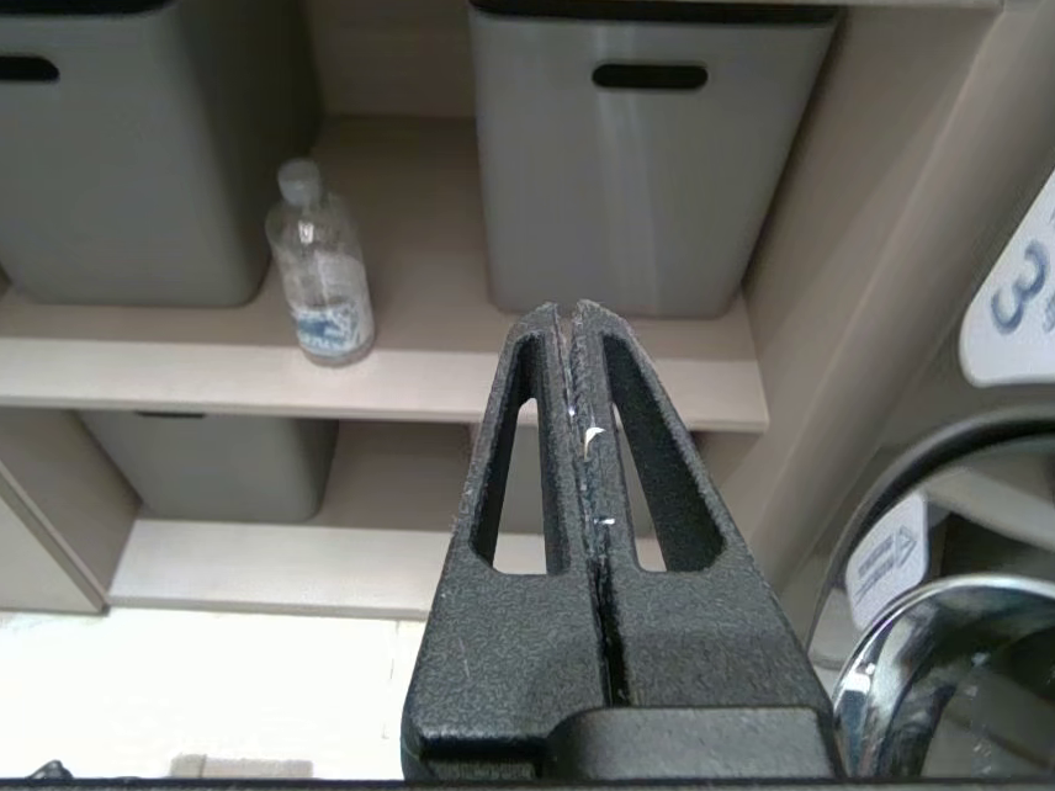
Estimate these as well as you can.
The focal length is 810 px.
[request] gripper aperture needed for the bottle at (314, 240)?
(1) 66 mm
(2) 45 mm
[reply] 1
[request] Tell me how far into the scene the bottle at (314, 240) sits, measured from the camera.
(1) 632 mm
(2) 445 mm
[reply] 1
